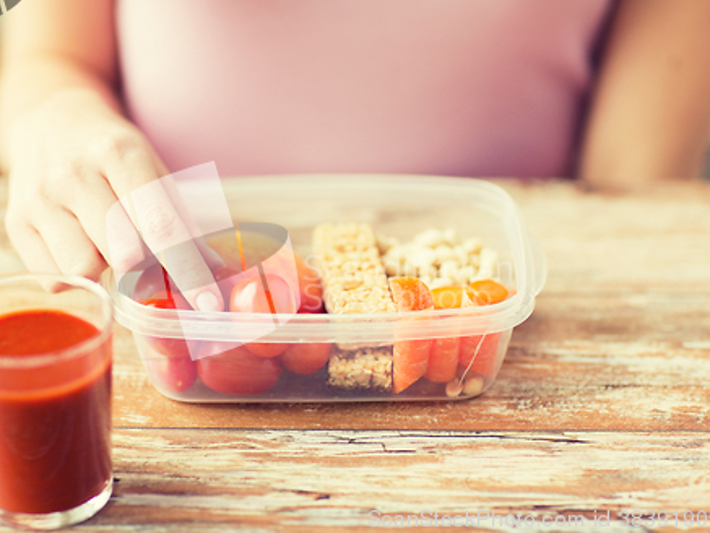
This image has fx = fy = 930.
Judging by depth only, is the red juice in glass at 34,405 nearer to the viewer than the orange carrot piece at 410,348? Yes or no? yes
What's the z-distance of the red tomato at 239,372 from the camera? 41 cm
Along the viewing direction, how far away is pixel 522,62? 62 cm
